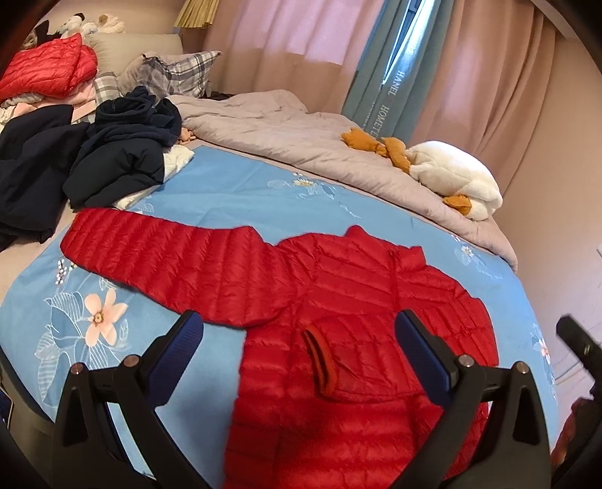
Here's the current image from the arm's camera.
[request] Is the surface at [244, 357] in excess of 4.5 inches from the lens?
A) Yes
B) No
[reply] A
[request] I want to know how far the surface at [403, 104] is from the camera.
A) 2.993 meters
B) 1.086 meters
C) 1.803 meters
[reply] B
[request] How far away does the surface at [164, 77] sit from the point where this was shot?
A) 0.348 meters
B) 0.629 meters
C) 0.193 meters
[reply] B
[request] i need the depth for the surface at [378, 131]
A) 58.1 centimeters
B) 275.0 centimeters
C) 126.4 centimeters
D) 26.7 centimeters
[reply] C
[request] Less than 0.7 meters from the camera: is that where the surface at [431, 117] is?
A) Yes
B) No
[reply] B
